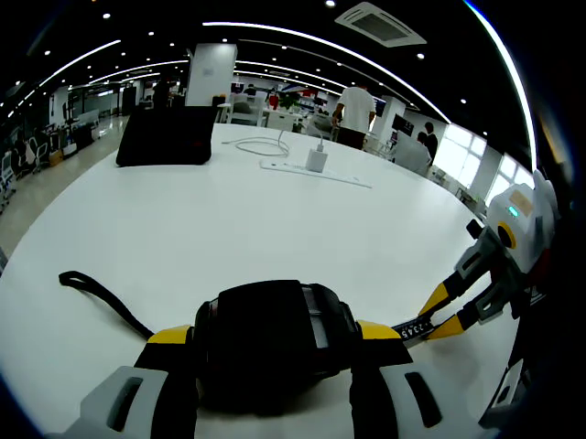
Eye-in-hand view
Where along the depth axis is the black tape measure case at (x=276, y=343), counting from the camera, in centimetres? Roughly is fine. 6 centimetres
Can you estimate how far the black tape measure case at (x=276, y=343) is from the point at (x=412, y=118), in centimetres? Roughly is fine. 774 centimetres
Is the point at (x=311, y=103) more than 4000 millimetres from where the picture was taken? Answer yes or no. yes
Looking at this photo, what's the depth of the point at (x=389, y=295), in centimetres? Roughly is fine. 19 centimetres
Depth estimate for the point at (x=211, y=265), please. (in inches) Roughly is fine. 7 inches
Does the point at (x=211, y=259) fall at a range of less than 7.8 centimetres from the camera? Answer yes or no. no
